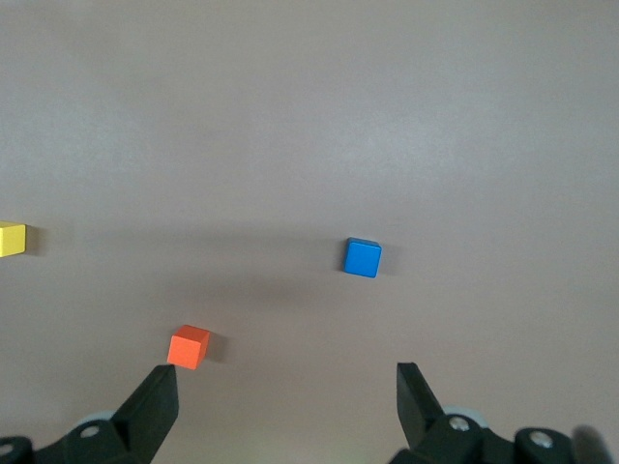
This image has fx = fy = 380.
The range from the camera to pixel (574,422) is 643 millimeters.
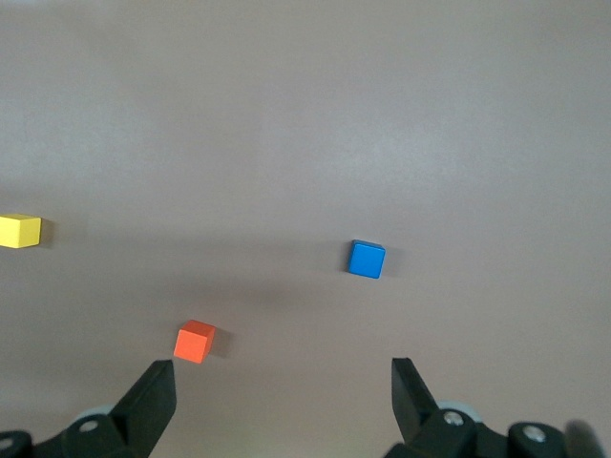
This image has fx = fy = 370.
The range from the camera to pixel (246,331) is 665 millimeters.
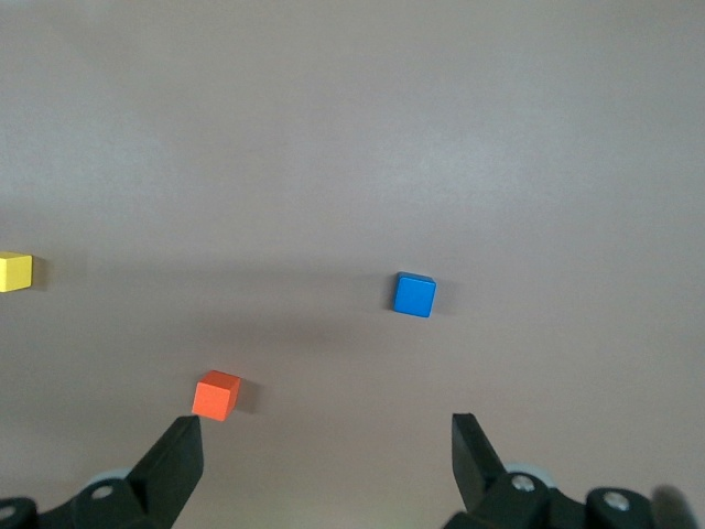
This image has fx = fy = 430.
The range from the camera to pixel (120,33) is 599 millimeters.
